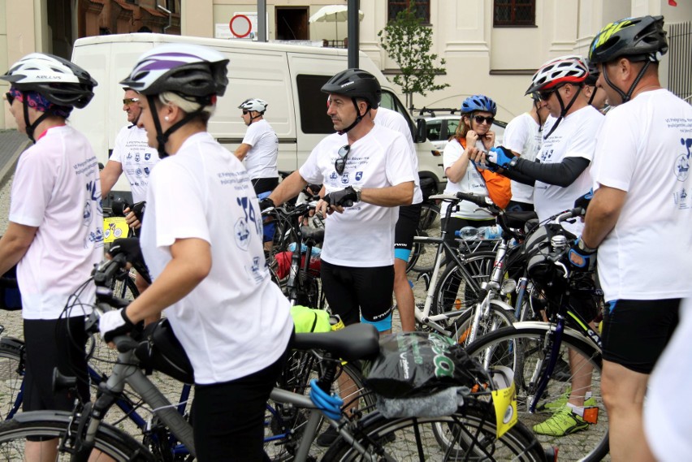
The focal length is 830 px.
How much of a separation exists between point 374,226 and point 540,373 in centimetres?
116

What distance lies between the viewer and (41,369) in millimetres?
3334

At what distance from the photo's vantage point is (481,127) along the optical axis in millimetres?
6402

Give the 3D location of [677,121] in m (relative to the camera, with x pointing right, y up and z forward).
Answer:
(1.30, 0.43, 3.26)

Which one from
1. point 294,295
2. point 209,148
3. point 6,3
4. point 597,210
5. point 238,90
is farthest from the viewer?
point 6,3

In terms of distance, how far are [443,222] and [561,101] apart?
61.3 inches

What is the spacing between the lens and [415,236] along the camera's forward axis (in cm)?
622

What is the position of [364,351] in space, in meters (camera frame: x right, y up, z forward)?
(0.06, -0.40, 2.77)

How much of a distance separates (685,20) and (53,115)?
16.7 meters

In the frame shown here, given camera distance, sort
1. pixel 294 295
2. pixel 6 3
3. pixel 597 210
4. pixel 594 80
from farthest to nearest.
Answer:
pixel 6 3 > pixel 594 80 > pixel 294 295 > pixel 597 210

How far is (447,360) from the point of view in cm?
280

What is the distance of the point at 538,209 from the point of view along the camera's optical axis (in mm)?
5223

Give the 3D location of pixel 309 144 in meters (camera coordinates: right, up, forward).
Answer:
(-0.51, 1.19, 11.46)

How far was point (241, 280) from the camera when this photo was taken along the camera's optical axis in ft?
8.46

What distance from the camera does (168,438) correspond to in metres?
3.20

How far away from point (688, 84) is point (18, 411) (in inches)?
658

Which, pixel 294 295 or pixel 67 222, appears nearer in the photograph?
pixel 67 222

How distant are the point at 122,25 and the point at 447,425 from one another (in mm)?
35581

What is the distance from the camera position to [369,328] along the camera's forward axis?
284 cm

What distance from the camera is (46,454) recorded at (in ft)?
10.3

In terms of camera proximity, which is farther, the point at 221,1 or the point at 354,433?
the point at 221,1

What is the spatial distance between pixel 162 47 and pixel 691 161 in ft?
6.82

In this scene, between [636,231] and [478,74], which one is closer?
[636,231]
